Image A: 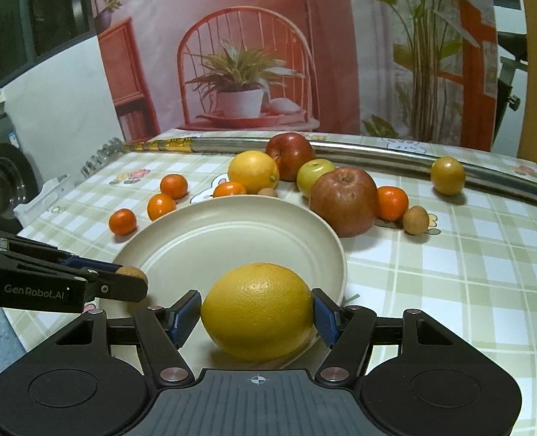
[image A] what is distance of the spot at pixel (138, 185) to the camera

about 16.3 inches

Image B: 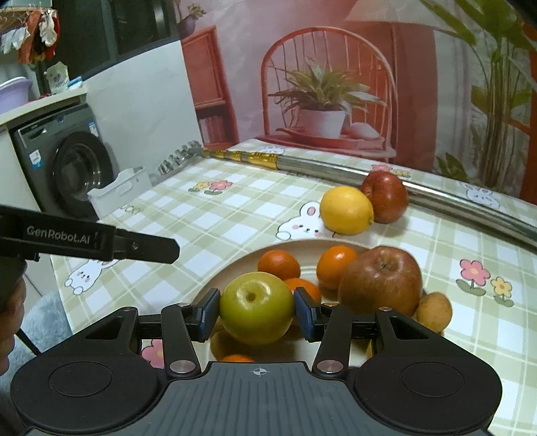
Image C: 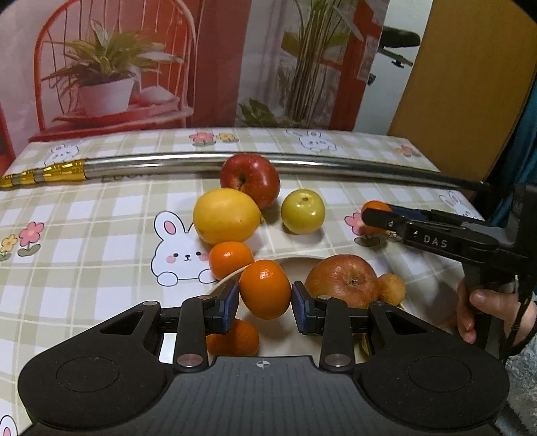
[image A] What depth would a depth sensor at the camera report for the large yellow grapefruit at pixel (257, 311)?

about 4.5 inches

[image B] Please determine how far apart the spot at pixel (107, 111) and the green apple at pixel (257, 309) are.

about 62.6 inches

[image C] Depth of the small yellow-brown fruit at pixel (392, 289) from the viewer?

about 7.0 inches

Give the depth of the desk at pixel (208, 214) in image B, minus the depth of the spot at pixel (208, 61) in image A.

-12.4 inches

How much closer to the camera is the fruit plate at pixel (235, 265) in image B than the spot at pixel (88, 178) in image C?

1.7 inches

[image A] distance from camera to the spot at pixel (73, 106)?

about 42.5 inches

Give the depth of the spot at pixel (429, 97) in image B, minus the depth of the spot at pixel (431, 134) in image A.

-6.2 inches

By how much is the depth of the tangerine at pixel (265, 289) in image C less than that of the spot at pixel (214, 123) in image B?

28.9 inches

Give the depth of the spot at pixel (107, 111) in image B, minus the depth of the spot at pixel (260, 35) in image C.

28.0 inches

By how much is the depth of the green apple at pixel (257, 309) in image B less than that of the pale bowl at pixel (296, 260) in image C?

3.5 inches

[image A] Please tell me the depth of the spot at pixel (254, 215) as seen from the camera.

about 10.8 inches

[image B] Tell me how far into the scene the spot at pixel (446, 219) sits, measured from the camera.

about 10.6 inches

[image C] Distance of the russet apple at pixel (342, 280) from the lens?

about 6.5 inches

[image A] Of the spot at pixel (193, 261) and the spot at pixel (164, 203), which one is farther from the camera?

the spot at pixel (164, 203)

